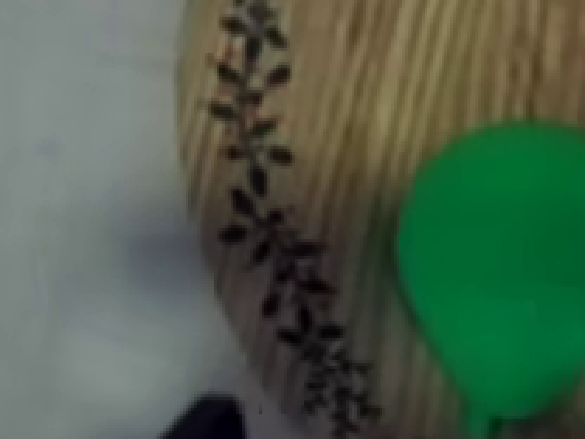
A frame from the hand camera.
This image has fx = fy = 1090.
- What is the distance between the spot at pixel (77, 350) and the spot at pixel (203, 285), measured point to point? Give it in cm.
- 5.3 centimeters
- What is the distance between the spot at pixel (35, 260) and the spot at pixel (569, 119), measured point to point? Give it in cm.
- 18.3 centimeters
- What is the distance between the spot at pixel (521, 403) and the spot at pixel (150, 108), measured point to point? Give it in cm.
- 14.9 centimeters
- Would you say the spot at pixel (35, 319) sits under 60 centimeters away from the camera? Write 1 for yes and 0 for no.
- 1
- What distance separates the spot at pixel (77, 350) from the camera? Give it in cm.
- 36.7 centimeters
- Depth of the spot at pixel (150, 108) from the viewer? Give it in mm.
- 349 millimeters
